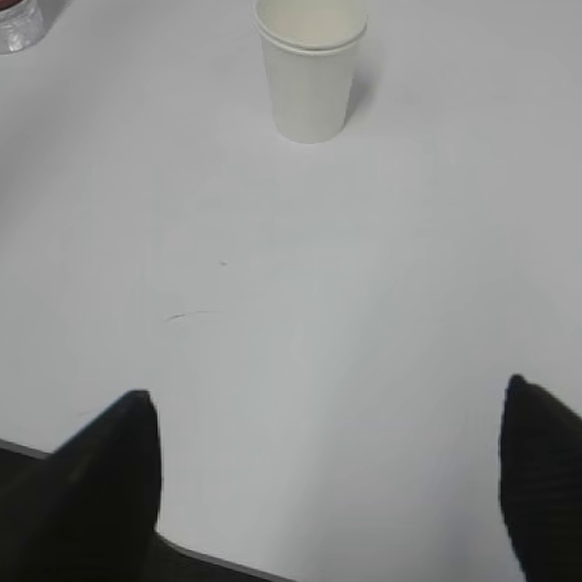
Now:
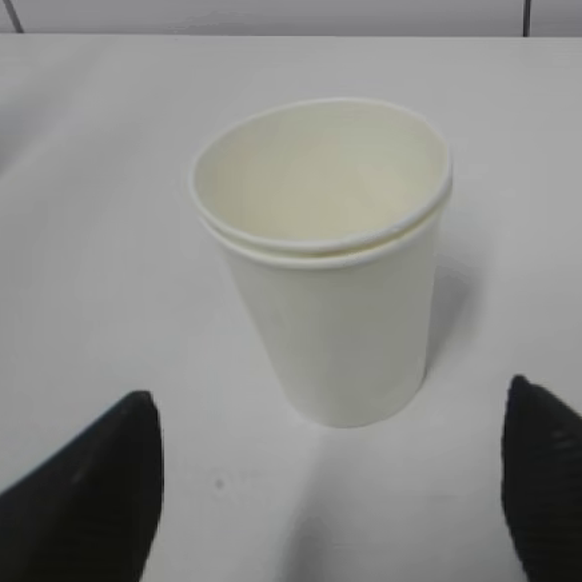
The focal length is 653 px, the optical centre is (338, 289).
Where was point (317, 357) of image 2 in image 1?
[295, 101]
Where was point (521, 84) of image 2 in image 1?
out of view
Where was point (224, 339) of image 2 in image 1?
[237, 100]
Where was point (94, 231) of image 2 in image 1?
[147, 32]
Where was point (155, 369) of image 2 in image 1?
[201, 111]
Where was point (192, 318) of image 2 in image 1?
[217, 88]
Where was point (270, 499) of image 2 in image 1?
[266, 168]
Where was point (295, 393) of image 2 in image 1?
[279, 123]
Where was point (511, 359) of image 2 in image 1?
[380, 122]
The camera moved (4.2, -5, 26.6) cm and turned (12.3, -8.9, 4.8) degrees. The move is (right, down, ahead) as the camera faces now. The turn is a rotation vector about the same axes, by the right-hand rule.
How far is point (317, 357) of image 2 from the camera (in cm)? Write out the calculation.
In image 1: (295, 101)
Lens distortion: small
Without the rotation = (295, 101) rotated by (-12.3, 8.9, -4.8) degrees = (387, 246)
Disparity in y = 246 - 357 = -111 px
Pixels from centre = 246 - 289 = -43 px
Depth = (focal length * move down - pixels from centre * move ahead) / disparity = (653 * (-5) - (-43) * 26.6) / (-111) = (-3265 - (-1143.8)) / (-111) = -2121.2 / (-111) = 19.1 cm
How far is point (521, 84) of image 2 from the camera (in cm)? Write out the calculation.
In image 1: out of view, so can't triangulate
Depth ~ 38.6 cm
